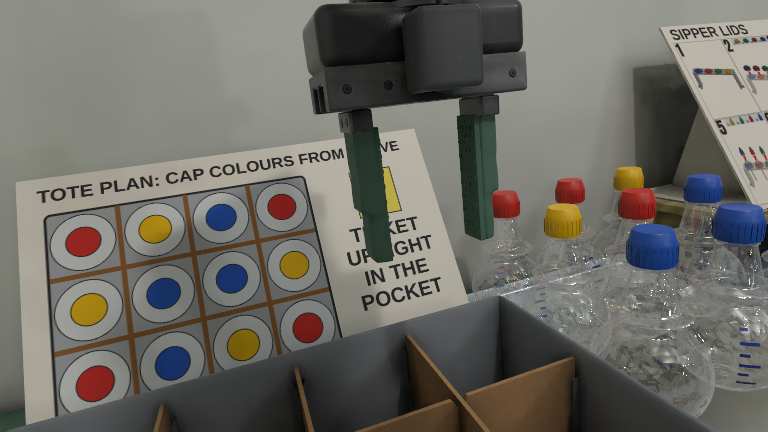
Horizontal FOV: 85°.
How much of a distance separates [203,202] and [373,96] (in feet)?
1.001

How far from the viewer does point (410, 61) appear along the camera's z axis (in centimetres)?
19.8

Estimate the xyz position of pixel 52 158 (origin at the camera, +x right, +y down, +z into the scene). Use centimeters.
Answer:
(-37.0, -6.4, 47.2)

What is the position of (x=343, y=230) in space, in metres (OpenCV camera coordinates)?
(-0.045, 0.016, 0.468)

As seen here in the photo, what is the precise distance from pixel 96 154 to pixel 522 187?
0.589 meters

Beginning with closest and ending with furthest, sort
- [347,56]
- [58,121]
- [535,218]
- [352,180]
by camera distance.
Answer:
[347,56] → [352,180] → [58,121] → [535,218]

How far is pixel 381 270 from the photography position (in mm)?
464

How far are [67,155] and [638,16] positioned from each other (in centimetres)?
84.4

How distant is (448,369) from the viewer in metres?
0.408

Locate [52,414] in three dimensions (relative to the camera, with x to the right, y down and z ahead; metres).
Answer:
(-0.282, 0.169, 0.359)

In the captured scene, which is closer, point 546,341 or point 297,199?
point 546,341

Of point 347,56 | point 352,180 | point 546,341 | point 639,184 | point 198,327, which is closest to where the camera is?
point 347,56

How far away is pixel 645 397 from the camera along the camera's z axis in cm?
26.5

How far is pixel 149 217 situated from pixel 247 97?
0.625 feet

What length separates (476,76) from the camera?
7.72 inches

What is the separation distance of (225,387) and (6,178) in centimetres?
35.8

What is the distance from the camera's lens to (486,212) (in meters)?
0.252

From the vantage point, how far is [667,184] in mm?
787

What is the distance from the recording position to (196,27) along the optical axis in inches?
19.39

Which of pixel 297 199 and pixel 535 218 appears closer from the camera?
pixel 297 199

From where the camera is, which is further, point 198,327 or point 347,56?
point 198,327

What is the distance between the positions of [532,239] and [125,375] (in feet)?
1.948

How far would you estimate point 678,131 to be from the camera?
770mm
